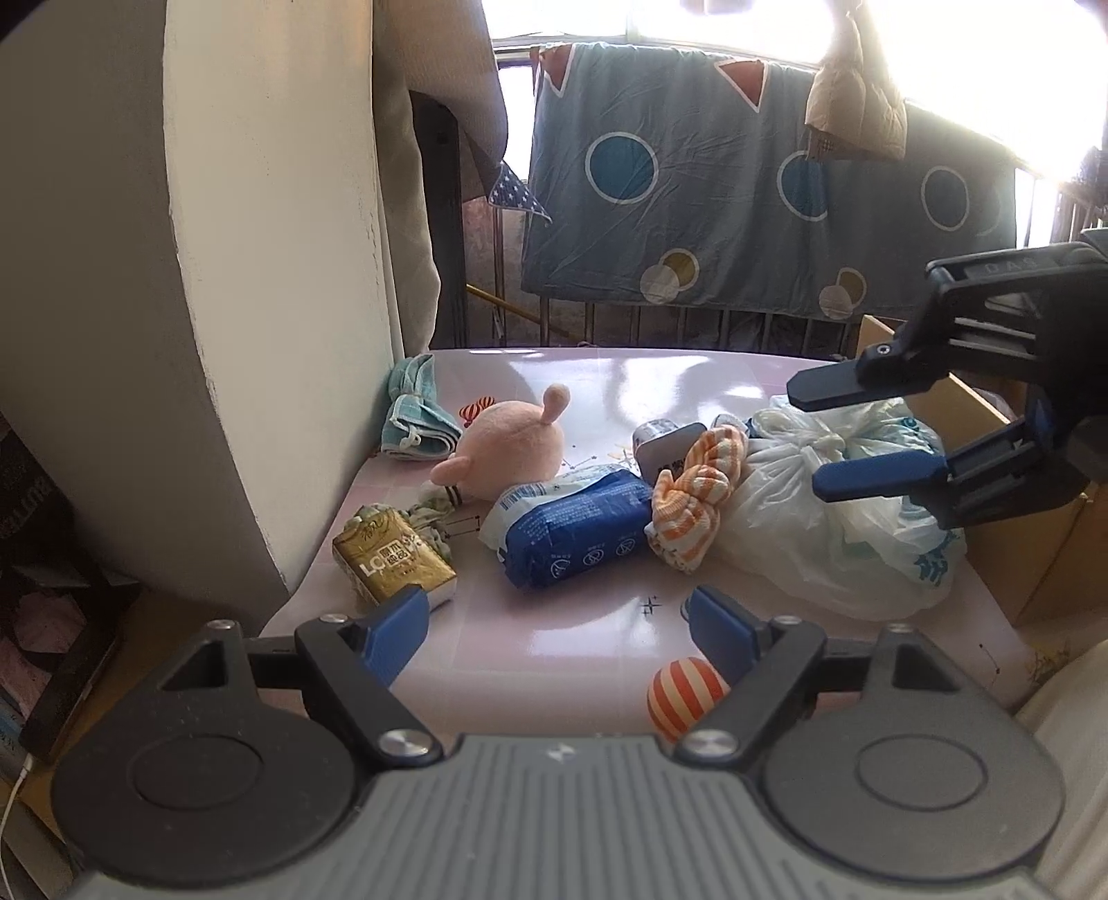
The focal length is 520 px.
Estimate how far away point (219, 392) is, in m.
0.27
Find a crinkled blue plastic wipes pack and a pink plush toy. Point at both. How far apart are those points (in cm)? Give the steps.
Crinkled blue plastic wipes pack: pixel (555, 529), depth ≈ 32.7 cm
Pink plush toy: pixel (513, 445), depth ≈ 37.8 cm
Gap in the image plane ≈ 6.4 cm
Depth gap = 37.8 − 32.7 = 5.1 cm
Distance = √(gap in the image plane² + depth gap²) = √(6.4² + 5.1²) = 8.2 cm
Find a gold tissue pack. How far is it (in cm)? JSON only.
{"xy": [382, 554], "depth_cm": 31.0}
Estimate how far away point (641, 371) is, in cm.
62.6
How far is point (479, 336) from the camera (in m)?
1.68
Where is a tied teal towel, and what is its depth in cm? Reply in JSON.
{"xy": [421, 429], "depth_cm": 46.1}
